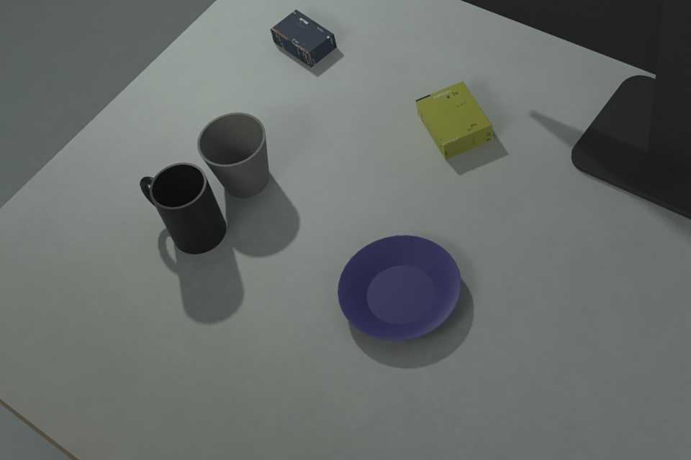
| greater camera distance (the box at (x=303, y=38), the plate at (x=399, y=287)) | The box |
| greater camera distance (the point at (x=682, y=21), the mug at (x=192, y=218)) | The mug at (x=192, y=218) |
| greater camera distance (the cup at (x=235, y=147), the point at (x=666, y=39)) | The cup at (x=235, y=147) |
| the point at (x=235, y=145) to the plate at (x=399, y=287) dist | 0.30 m |
| the point at (x=379, y=321) camera distance | 1.22 m |
| real distance the box at (x=303, y=38) to the mug at (x=192, y=218) | 0.35 m |
| distance from camera to the point at (x=533, y=381) | 1.16 m |
